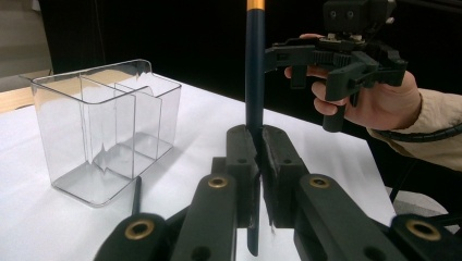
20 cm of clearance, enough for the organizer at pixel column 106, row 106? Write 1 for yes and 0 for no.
1
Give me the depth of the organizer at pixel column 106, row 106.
17.0 cm
